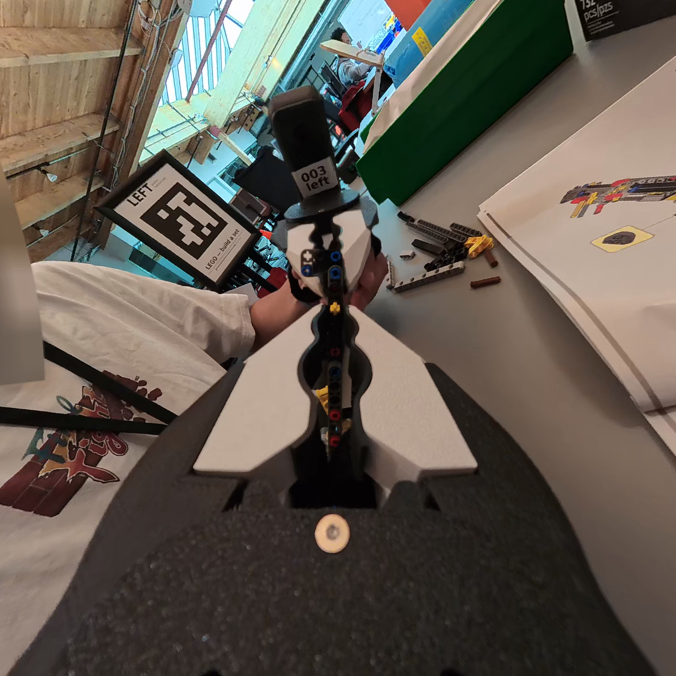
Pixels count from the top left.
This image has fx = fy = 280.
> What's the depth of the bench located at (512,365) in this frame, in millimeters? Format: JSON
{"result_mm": 190}
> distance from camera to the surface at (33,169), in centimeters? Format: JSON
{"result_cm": 378.1}
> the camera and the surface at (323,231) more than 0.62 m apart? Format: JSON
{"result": false}
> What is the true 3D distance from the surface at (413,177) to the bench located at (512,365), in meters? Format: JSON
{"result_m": 0.377}
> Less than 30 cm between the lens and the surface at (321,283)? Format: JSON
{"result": true}
